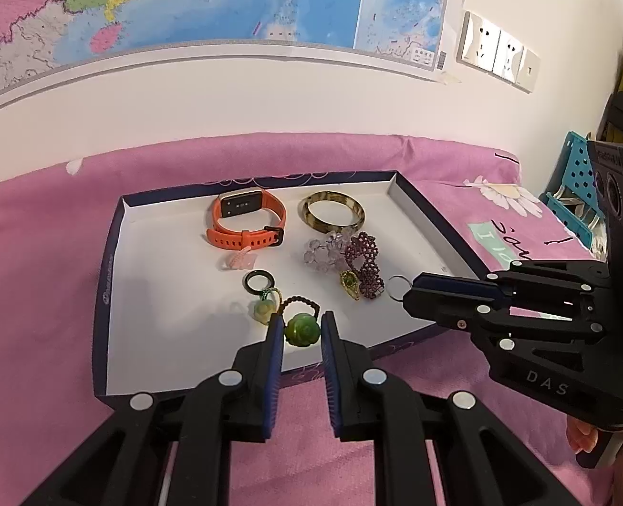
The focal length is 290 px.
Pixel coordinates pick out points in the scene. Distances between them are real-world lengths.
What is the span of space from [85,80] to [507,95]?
655 millimetres

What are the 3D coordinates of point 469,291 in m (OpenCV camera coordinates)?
(0.088, 0.021, 0.146)

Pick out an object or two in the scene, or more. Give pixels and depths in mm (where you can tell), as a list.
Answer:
- small ring (236,261)
- beaded bracelet (367,263)
- dark ring (257,281)
- watch (245,221): 266 mm
- bead-ring (301,328)
- bangle (334,211)

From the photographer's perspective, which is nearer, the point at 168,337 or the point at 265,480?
the point at 265,480

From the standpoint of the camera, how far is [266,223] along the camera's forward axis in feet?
0.876

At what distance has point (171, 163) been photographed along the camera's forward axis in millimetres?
285

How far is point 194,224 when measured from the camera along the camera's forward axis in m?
0.250

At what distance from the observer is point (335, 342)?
98 mm

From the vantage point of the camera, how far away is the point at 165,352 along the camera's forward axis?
16.5cm

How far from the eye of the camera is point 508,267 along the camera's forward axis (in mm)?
276

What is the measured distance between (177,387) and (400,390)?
0.449 ft

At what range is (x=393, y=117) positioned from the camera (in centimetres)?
37.2

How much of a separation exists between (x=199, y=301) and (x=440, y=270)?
212 millimetres

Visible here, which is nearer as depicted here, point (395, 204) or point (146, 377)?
point (146, 377)

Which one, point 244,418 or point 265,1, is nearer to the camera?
point 244,418

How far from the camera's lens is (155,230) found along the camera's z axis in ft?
0.781

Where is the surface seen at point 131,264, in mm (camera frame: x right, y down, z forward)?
(-146, 10, 206)

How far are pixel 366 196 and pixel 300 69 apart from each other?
0.166 metres
